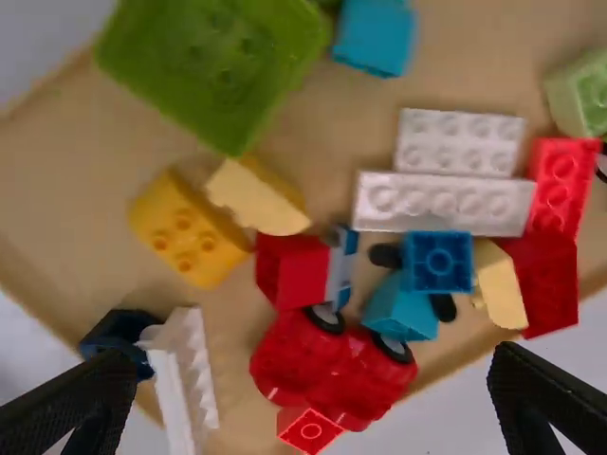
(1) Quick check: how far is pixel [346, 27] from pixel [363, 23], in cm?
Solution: roughly 0.8 centimeters
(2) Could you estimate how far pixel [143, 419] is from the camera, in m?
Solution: Depth: 0.254 meters.
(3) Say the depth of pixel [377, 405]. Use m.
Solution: The camera is 0.222 meters from pixel [377, 405].
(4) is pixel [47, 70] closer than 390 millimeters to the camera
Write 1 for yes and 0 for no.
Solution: 1
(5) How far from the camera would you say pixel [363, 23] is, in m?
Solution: Looks like 0.151 meters.
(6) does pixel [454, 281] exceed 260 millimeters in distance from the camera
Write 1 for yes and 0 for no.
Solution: 0
